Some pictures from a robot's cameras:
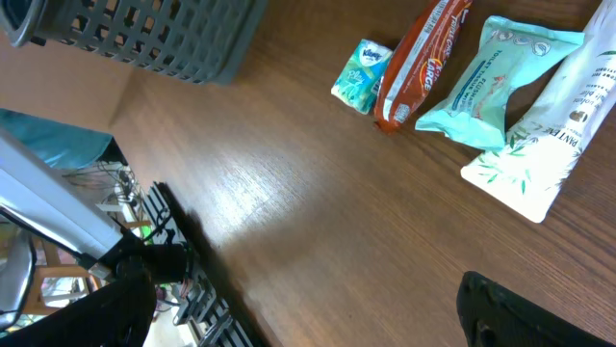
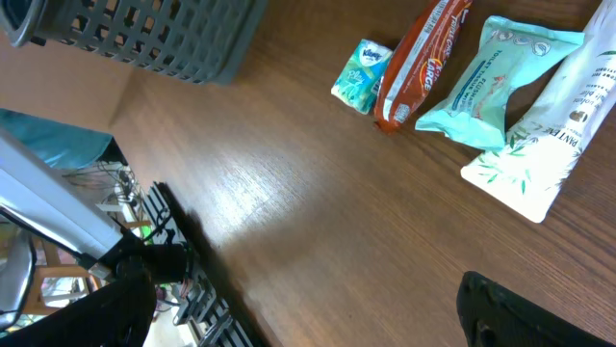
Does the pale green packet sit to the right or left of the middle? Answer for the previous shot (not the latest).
Right.
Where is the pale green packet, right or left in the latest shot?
Right.
